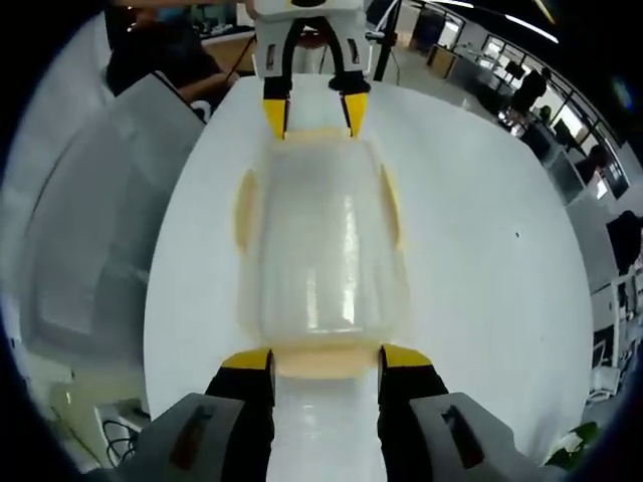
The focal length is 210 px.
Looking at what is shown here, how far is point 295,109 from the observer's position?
34.8 cm

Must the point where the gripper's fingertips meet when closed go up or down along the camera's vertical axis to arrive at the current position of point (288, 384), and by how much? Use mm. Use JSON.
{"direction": "down", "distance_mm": 76}

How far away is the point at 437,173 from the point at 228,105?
0.437 meters

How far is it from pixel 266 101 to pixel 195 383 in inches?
11.08

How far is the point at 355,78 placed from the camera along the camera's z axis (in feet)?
0.457

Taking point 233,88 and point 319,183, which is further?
point 233,88

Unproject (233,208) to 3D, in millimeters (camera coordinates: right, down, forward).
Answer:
(-111, -48, 243)

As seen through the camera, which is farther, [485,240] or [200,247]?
[485,240]

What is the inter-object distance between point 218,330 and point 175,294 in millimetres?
68

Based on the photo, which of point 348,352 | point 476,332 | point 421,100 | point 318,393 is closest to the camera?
point 348,352

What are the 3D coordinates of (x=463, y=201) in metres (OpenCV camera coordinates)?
(0.234, -0.078, 0.296)

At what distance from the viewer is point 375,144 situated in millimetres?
322

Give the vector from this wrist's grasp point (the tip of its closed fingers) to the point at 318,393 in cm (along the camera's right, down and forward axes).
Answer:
(-1.6, 8.5, 4.3)

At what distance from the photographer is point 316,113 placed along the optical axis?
346 mm

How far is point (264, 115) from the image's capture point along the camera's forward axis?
0.332m

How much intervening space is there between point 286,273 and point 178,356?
0.507ft

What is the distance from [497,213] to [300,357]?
413 mm

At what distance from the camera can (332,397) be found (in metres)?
0.170

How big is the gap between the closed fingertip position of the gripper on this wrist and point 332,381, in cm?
8.9

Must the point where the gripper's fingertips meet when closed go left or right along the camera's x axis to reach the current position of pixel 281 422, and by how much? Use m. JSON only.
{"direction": "left", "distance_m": 0.052}

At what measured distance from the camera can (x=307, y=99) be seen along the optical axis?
370 millimetres

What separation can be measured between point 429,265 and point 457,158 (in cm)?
27.7

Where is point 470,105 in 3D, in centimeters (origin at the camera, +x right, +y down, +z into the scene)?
(255.4, -246.8, 241.3)

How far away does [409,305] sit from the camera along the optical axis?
8.48 inches

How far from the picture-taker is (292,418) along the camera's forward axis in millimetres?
156

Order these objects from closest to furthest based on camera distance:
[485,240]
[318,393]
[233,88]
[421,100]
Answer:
[318,393], [485,240], [233,88], [421,100]
